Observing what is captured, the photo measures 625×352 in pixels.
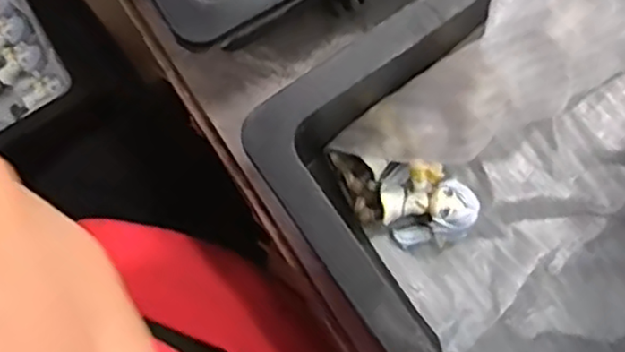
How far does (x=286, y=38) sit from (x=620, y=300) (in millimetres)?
227

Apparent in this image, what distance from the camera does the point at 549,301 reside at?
346mm

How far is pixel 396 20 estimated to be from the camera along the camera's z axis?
0.917ft

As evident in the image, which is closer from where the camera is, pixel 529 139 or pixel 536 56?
pixel 536 56

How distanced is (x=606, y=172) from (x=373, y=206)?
0.132 metres

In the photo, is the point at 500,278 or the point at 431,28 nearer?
the point at 431,28

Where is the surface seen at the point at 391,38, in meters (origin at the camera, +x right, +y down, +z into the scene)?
(0.035, -0.060, 0.279)

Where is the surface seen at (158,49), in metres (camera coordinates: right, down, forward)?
(-0.088, -0.074, 0.379)

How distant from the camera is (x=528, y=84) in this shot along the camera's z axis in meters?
0.307

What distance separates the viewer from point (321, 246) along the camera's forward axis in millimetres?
270

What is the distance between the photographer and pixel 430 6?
0.282 metres

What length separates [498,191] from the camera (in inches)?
13.93

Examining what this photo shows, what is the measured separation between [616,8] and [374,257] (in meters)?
0.177

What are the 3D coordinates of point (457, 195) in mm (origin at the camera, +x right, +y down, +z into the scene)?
(73, 9, 334)

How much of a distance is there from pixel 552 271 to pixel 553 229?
23mm

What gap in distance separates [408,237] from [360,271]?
0.287 feet

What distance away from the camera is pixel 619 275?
35.7 cm

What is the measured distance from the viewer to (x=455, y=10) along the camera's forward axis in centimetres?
28.2

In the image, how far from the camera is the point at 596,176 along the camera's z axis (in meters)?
0.359

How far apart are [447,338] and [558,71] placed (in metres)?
0.141

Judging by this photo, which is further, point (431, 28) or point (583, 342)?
point (583, 342)
